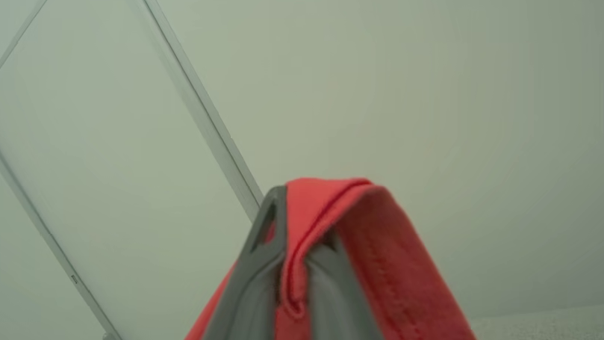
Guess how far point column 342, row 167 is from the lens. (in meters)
Approximately 0.510 m
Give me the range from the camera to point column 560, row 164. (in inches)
Approximately 16.2 in
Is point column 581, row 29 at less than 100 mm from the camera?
No
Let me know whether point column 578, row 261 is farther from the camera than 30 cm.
Yes
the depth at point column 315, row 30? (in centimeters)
Approximately 45.8 cm
